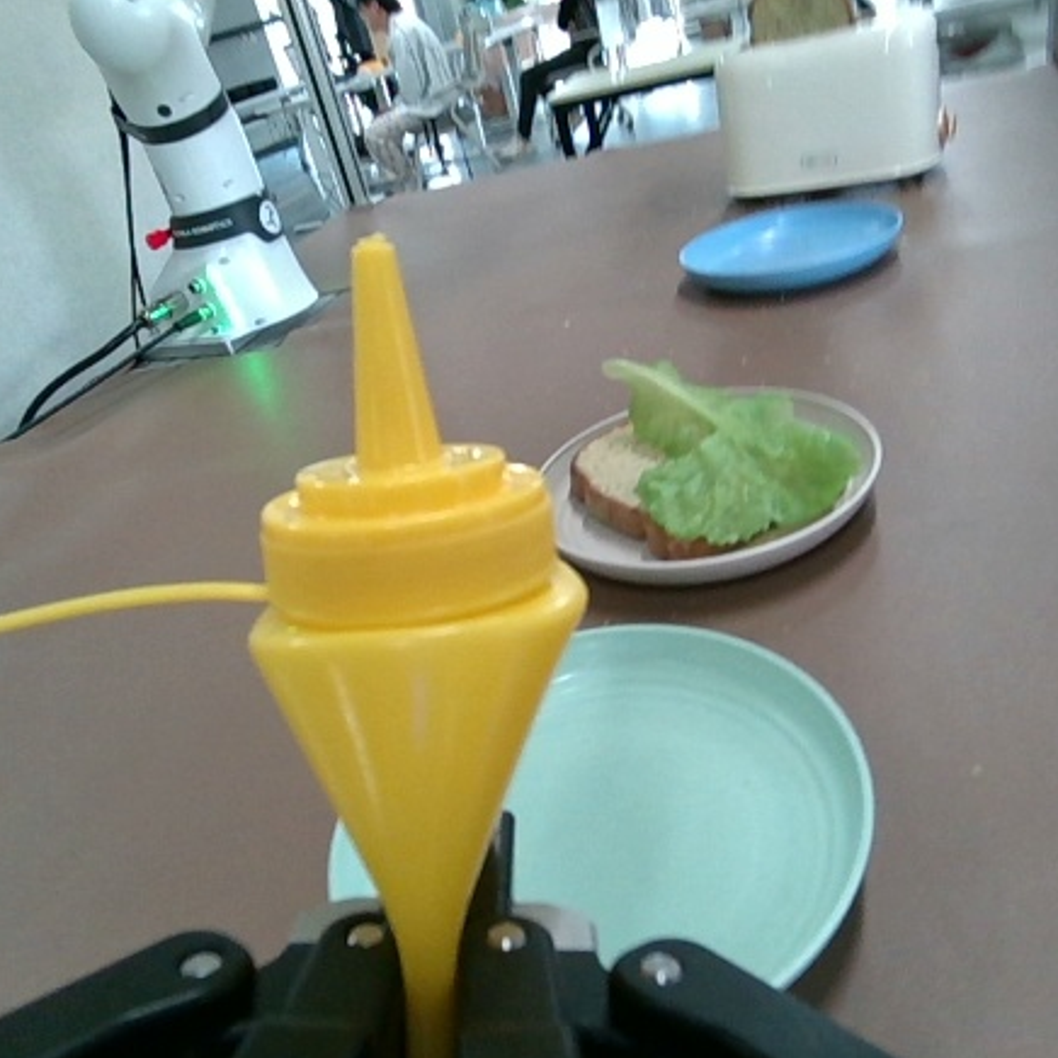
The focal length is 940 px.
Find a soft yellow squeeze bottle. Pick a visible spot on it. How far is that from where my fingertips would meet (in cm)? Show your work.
Where the fingertips would meet: pixel (465, 867), depth ≈ 16.4 cm
Soft yellow squeeze bottle: pixel (416, 624), depth ≈ 10.8 cm
Ahead = object depth - fingertip depth = 10.8 - 16.4 = -5.6 cm
Right of the fingertips ≈ -0.2 cm
Down from the fingertips ≈ -4.8 cm
Distance = √(ahead² + right² + down²) = √((-5.6)² + (-0.2)² + (-4.8)²) = 7.4 cm
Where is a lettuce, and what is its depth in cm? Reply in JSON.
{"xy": [746, 471], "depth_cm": 49.0}
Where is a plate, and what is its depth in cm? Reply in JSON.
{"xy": [692, 789], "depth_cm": 35.9}
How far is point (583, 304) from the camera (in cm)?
92.1
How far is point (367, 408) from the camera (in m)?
0.118
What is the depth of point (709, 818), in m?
0.345
